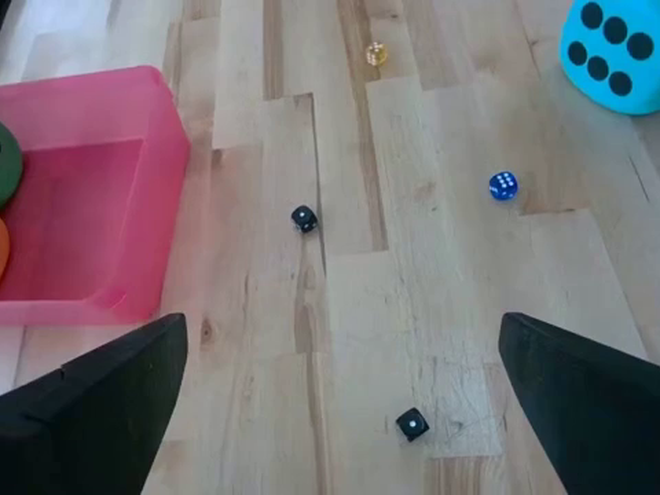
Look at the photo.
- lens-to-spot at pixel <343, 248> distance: 0.308 meters.
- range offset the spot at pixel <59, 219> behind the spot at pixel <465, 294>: 0.074 meters.
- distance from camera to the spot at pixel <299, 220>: 0.309 meters.
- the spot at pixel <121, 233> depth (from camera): 0.265 meters.
